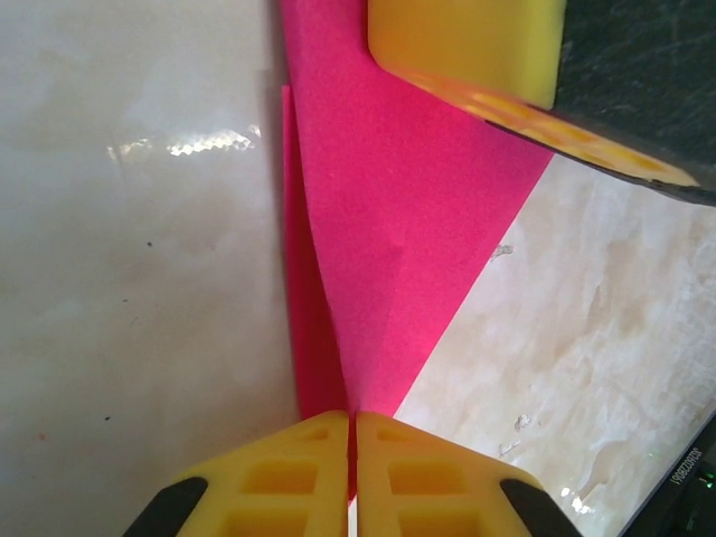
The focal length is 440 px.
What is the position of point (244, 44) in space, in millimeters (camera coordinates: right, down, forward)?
(-17, -37, 72)

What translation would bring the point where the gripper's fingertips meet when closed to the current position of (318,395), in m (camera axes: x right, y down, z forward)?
(-0.008, -0.008, 0.001)

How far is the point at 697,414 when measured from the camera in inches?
12.18

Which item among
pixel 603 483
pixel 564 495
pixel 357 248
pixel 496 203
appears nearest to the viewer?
pixel 357 248

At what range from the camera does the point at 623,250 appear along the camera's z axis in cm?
17.6

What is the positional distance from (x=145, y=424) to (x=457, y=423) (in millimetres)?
90

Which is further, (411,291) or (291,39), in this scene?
(411,291)

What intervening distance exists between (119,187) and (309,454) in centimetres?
5.1

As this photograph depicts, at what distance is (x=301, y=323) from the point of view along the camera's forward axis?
0.292 ft

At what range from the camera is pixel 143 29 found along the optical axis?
2.48 inches

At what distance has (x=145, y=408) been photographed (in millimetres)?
76

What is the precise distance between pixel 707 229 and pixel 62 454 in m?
0.295

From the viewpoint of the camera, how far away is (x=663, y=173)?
6.7 centimetres

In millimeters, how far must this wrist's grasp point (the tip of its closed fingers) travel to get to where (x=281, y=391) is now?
18

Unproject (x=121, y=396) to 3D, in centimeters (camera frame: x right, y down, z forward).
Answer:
(-3.8, 2.1, 7.3)

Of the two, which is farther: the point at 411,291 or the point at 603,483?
the point at 603,483

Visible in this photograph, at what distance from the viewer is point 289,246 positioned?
8.4 cm

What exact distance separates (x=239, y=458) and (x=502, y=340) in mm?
94

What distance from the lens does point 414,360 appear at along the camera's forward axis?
113 millimetres

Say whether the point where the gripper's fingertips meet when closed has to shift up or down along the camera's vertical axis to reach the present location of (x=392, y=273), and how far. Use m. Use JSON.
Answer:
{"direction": "up", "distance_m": 0.034}

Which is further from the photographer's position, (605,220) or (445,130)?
(605,220)

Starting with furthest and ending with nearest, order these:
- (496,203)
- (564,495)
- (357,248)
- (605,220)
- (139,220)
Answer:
(564,495) > (605,220) > (496,203) > (357,248) > (139,220)

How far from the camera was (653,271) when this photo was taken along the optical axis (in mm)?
202

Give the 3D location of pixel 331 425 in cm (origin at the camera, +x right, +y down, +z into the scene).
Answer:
(-0.4, 2.9, 8.2)

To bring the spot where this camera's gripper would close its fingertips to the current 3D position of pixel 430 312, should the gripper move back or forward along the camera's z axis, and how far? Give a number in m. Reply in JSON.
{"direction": "forward", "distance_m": 0.018}

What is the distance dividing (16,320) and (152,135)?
33 mm
